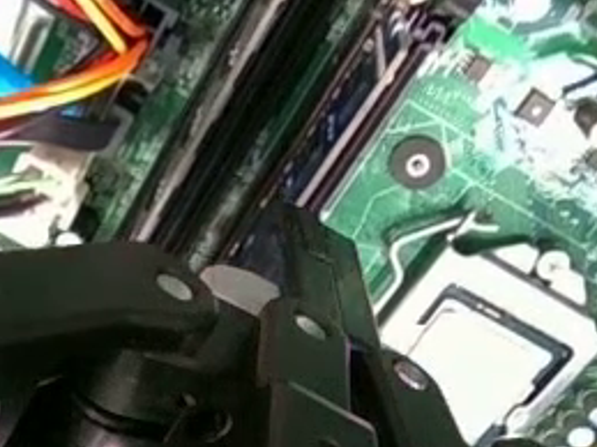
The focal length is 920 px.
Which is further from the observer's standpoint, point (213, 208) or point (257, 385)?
point (213, 208)

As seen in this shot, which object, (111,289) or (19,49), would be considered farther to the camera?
(19,49)

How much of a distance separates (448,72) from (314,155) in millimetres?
32

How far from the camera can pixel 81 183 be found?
0.636 ft

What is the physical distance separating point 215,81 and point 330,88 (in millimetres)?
23

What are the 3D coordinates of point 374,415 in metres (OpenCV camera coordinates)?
(0.010, 0.026, 0.122)

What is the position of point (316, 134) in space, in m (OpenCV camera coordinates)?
(0.003, -0.017, 0.188)

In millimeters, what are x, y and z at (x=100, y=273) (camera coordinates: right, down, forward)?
(-25, 6, 112)

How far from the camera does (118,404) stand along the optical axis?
11.0cm

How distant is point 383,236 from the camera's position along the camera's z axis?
0.680ft

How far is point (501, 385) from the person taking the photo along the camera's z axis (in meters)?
0.217

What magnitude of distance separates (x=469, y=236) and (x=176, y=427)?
0.109 meters

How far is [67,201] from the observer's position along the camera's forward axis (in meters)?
0.185

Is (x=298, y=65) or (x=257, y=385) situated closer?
(x=257, y=385)

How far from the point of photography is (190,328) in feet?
0.370

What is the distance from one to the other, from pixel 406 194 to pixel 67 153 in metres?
0.073

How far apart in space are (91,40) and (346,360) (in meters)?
0.097

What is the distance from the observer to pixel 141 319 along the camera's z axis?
0.108 metres

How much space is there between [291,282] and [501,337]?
8.5cm

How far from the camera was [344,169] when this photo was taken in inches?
7.64

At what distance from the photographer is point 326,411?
10.2 centimetres
